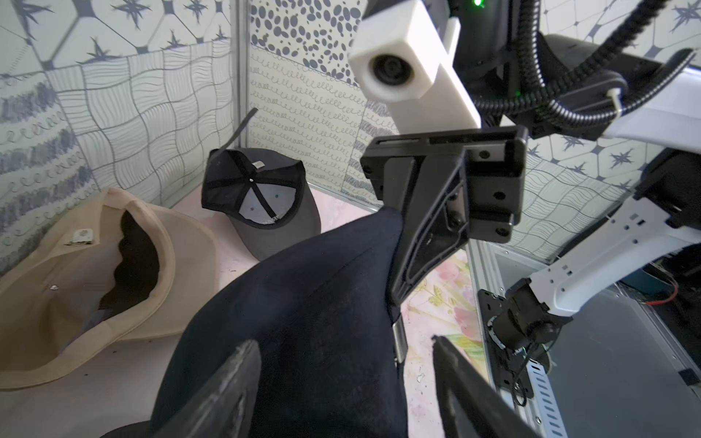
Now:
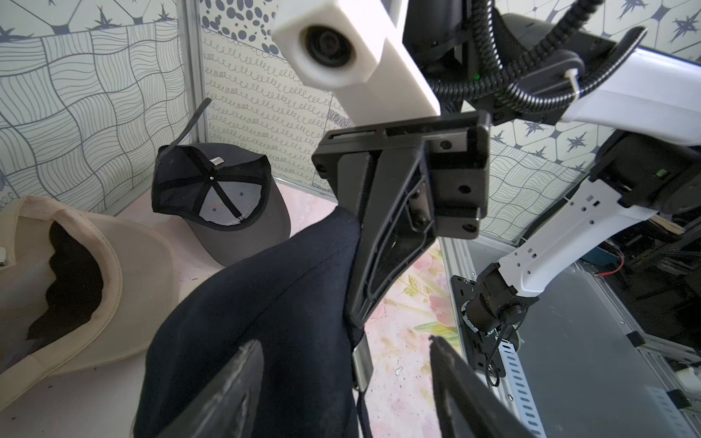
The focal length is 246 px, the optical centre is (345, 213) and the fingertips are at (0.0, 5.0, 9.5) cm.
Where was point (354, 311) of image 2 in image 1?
[395, 290]
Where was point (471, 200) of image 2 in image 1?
[505, 207]
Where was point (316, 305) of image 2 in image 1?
[360, 285]
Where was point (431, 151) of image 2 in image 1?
[470, 159]
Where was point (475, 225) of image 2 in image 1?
[508, 229]
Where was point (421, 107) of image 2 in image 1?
[463, 120]
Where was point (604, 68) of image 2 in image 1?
[648, 88]
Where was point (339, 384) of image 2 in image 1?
[379, 357]
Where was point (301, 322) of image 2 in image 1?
[348, 297]
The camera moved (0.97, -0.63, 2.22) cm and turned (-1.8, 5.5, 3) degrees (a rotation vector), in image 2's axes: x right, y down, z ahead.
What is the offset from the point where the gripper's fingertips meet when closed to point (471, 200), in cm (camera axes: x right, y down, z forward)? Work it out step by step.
Same point in image 1: (505, 207)
Lens distortion: small
Without the rotation = (505, 207) rotated by (1.8, -5.5, -3) degrees = (473, 192)
Parallax in y = 192 - 200 = -8 px, too small to triangulate
Depth ≈ 14.3 cm
Right of the camera = (x - centre x) · depth / focal length = (471 - 345) · 14.3 / 246 = 7.3 cm
Down from the camera = (y - centre y) · depth / focal length = (200 - 213) · 14.3 / 246 = -0.8 cm
Offset = (right, down, depth) - fingertips = (7.3, -0.8, 14.3) - (0.0, 5.0, 9.5) = (7.3, -5.8, 4.8) cm
Between the fingers? no
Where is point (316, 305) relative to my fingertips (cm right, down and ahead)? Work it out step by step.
Same point in image 1: (360, 285)
Lens distortion: small
Without the rotation = (360, 285) rotated by (1.8, -5.5, -3) degrees = (340, 276)
Parallax in y = 276 - 305 = -29 px
Pixels from centre = 276 - 213 = 63 px
Depth = (focal length · move down - pixels from centre · move ahead) / parallax = (246 · (-0.63) - 63 · 2.22) / (-29) = (-154.98 - 139.86) / (-29) = -294.84 / (-29) = 10.2 cm
Right of the camera ≈ -1.2 cm
Down from the camera ≈ 3.6 cm
Offset = (right, down, depth) - fingertips = (-1.2, 3.6, 10.2) - (0.0, 5.0, 9.5) = (-1.2, -1.4, 0.7) cm
Between the fingers? maybe
